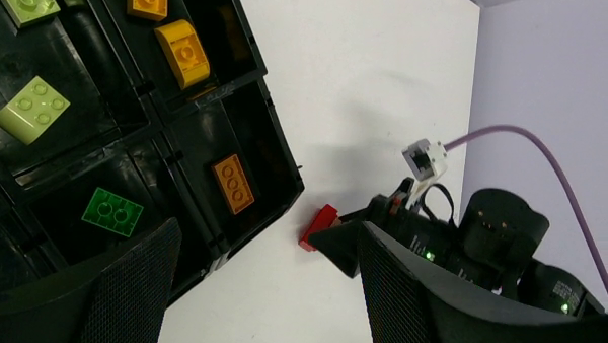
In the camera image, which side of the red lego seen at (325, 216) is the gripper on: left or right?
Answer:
Left.
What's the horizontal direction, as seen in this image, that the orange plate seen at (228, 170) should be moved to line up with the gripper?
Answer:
Right.
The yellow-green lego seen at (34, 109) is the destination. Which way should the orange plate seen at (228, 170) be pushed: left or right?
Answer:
Left.
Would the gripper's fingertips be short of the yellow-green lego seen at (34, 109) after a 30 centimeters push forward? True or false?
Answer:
False.
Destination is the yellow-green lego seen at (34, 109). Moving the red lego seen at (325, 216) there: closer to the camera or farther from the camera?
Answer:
Closer.
